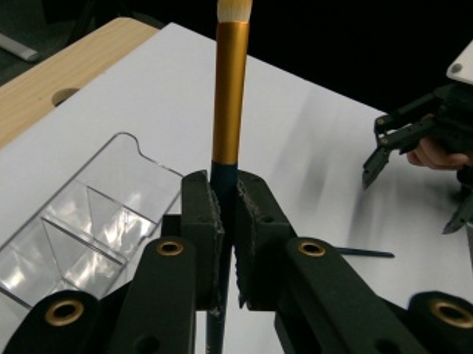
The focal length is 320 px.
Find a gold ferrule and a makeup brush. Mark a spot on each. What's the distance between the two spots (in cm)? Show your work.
Gold ferrule: pixel (232, 33), depth ≈ 7.9 cm
Makeup brush: pixel (228, 180), depth ≈ 9.6 cm
Offset in the image plane ≈ 3.7 cm
Depth offset = 9.6 - 7.9 = 1.7 cm
Distance = sqrt(offset in the image plane^2 + depth offset^2) = sqrt(3.7^2 + 1.7^2) = 4.1 cm
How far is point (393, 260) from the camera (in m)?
0.333
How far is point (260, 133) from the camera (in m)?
0.416
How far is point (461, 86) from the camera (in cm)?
28.2
